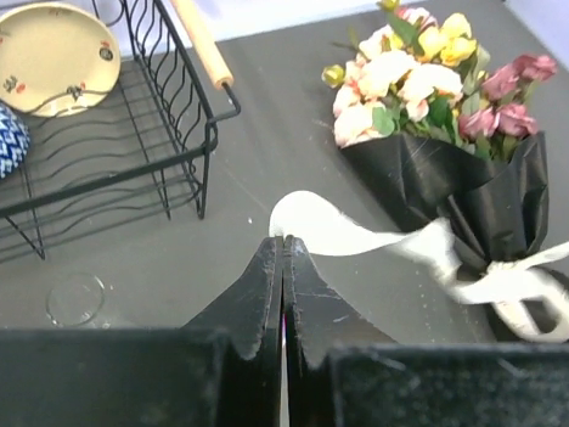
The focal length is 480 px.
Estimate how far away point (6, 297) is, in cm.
48.8
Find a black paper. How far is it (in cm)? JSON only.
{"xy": [422, 180], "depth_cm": 56.0}
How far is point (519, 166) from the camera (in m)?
0.527
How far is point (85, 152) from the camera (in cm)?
58.4
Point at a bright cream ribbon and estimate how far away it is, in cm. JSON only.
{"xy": [502, 281], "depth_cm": 50.8}
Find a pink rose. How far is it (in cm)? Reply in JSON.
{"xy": [516, 123], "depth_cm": 57.1}
